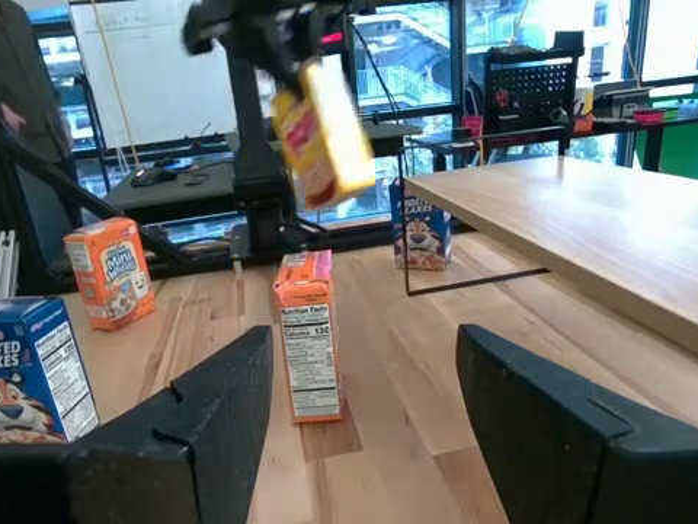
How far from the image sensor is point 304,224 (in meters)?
0.806

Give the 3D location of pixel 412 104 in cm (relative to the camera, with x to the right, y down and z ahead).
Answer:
(43.4, -109.5, 329.9)

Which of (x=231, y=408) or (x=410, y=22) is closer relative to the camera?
(x=231, y=408)

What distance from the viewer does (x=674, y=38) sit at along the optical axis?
3375 mm

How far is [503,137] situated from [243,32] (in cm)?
215.1

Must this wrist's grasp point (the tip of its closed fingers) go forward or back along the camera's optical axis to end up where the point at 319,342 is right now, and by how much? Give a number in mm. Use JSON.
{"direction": "forward", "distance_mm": 240}

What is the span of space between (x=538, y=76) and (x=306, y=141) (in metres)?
2.212

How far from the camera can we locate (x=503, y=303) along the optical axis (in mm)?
552

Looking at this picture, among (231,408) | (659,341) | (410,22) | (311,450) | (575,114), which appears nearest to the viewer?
(231,408)

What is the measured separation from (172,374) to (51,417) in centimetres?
13.0

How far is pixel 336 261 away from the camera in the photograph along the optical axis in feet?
2.417

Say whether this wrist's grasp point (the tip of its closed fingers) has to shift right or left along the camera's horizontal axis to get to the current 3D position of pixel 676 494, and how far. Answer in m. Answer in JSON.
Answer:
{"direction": "right", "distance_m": 0.028}

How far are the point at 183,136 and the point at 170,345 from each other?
6.757 feet

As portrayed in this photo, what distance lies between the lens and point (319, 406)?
1.217 ft

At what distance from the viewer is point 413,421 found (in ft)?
1.223

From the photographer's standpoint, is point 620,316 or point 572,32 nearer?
point 620,316

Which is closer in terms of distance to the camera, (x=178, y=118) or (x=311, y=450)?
(x=311, y=450)

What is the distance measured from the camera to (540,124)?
7.850 feet

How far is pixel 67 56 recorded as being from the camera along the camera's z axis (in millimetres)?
2319

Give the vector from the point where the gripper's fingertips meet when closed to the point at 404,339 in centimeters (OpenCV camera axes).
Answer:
(5.2, 6.2, 38.5)

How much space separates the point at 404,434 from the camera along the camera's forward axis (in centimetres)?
35.9

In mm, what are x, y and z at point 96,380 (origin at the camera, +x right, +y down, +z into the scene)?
(-257, 120, 464)

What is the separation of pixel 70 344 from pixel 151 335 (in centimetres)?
18.9

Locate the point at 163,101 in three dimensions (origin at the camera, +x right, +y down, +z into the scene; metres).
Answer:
(-0.920, -0.796, 2.285)

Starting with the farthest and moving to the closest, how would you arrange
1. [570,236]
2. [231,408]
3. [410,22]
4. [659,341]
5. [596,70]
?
[596,70] > [410,22] > [659,341] > [570,236] > [231,408]

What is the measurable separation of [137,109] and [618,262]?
8.110ft

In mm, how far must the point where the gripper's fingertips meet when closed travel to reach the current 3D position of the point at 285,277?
248
